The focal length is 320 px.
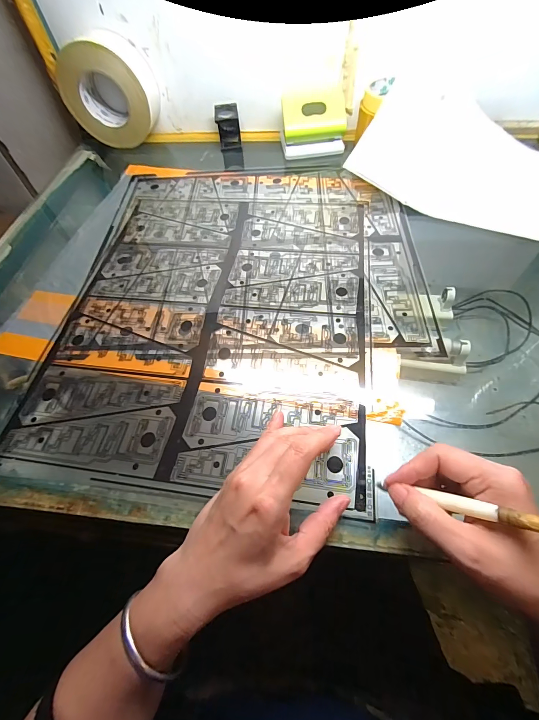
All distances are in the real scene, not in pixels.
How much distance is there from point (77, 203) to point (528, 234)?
2.408 feet

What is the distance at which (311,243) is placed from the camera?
41.6 centimetres

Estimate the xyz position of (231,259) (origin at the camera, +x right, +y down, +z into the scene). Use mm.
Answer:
(-49, -129, 407)

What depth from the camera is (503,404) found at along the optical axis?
46.8 centimetres

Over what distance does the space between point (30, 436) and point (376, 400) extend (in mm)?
322

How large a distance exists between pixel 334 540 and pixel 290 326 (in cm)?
20.4

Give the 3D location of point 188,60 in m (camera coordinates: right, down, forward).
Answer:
(-0.133, -0.488, 0.518)

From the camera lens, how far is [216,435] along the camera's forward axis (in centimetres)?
28.7

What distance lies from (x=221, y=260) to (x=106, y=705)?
0.406 meters

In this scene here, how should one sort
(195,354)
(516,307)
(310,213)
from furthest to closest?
1. (516,307)
2. (310,213)
3. (195,354)

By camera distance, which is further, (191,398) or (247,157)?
(247,157)

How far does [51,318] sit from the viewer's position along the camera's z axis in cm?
37.6

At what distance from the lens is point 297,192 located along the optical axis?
478mm

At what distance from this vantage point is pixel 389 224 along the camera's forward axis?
42.4 centimetres

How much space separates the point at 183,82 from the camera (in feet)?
1.772

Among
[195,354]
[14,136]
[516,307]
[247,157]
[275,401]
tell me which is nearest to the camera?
[275,401]

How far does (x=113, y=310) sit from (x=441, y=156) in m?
0.507

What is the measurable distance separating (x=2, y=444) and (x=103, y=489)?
11.4 centimetres

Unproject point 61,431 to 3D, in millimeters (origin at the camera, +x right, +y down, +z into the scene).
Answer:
(-196, 67, 300)

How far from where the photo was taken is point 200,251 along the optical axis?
419 millimetres

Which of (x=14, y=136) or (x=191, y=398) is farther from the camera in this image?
(x=14, y=136)

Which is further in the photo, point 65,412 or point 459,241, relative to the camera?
point 459,241

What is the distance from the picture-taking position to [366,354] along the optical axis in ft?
1.045
